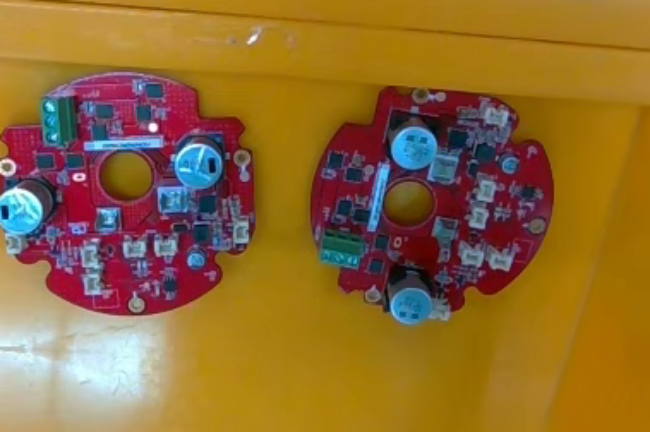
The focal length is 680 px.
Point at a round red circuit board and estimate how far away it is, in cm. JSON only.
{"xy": [489, 208], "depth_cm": 25.3}
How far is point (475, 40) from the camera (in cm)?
17.7
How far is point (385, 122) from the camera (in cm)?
24.6
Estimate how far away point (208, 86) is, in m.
0.24
